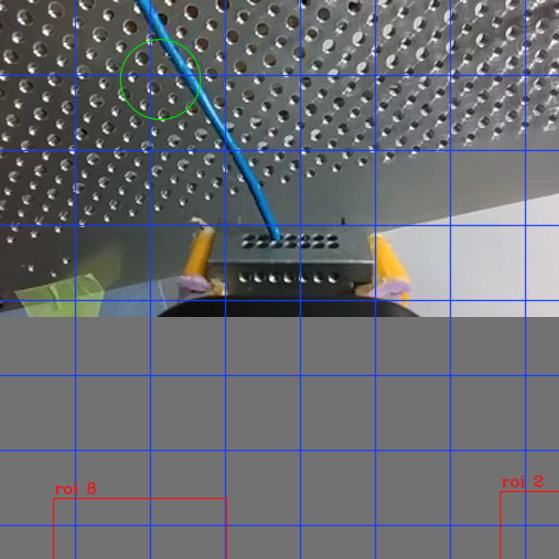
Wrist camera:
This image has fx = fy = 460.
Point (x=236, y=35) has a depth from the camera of 303 millimetres.
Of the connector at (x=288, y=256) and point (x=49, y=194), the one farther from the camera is point (x=49, y=194).
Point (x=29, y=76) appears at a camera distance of 306 millimetres.
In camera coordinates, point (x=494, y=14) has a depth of 301 millimetres.
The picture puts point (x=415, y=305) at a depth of 412 millimetres.
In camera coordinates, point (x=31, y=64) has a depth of 304 millimetres.
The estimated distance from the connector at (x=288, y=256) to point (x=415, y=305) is 341 millimetres.
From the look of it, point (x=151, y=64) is 305 millimetres from the camera.
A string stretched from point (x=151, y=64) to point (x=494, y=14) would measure 225 millimetres.
